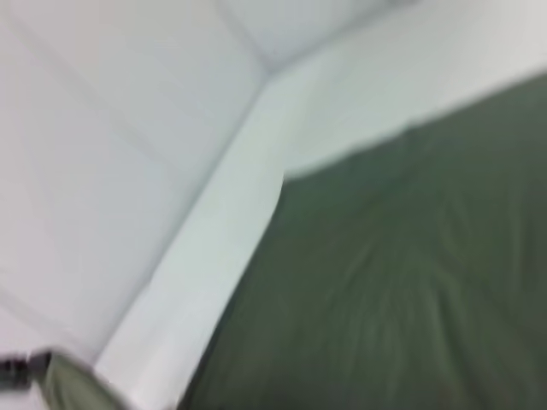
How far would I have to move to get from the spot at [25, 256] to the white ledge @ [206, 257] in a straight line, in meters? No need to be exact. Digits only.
0.31

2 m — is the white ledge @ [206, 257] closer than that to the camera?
Yes

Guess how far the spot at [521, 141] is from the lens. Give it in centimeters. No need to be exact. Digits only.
52

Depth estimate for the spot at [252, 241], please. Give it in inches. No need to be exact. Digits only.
32

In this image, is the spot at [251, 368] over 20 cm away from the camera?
Yes

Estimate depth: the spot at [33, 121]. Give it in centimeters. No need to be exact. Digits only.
93

